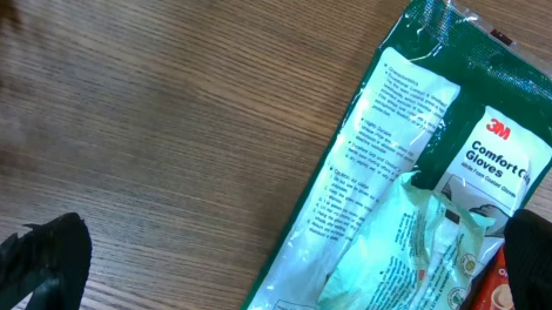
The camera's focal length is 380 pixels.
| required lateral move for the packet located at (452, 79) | right |
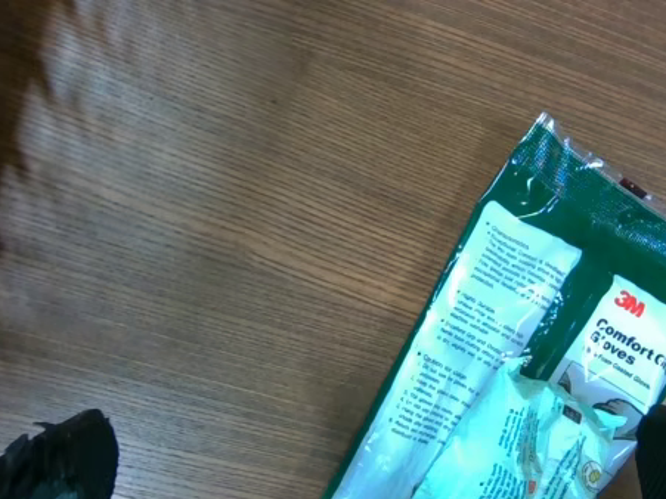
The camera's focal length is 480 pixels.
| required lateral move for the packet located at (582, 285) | right |
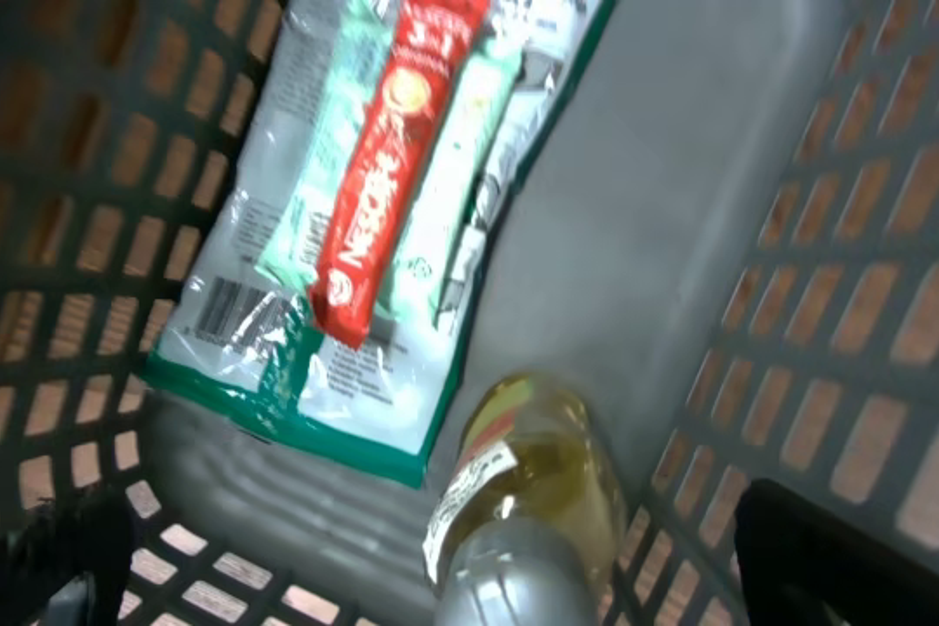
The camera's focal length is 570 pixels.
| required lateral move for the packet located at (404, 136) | left |
